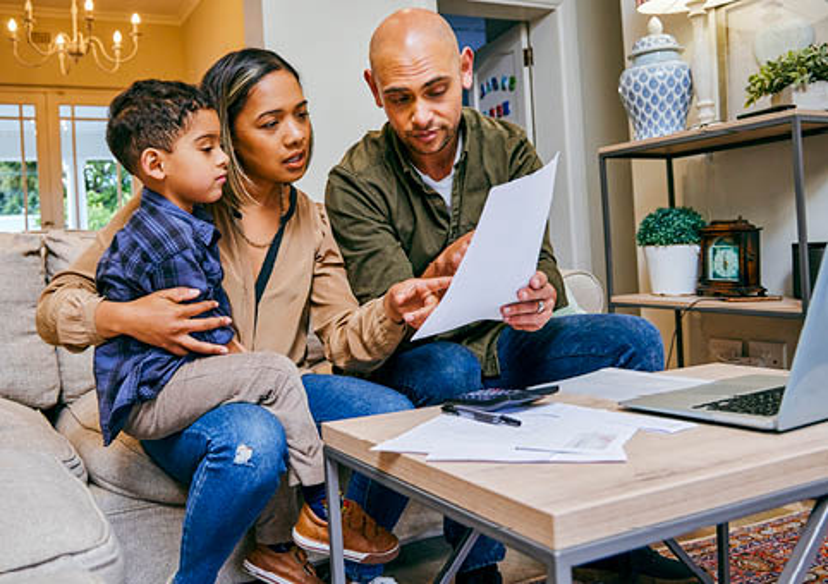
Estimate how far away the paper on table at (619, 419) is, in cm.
89.5
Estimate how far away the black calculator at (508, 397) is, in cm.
100.4
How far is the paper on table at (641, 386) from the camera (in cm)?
113.7
